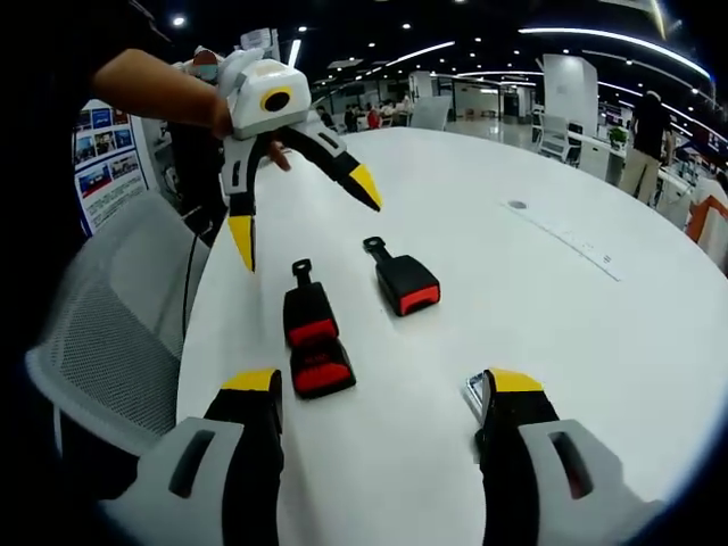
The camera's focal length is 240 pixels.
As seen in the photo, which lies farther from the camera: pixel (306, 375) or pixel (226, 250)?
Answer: pixel (226, 250)
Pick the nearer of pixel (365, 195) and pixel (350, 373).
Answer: pixel (350, 373)
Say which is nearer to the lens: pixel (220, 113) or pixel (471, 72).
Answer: pixel (220, 113)
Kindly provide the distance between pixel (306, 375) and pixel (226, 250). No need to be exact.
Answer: 363 mm
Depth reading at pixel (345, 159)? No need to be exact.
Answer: 228 mm
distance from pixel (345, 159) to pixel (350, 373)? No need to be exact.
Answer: 202 mm
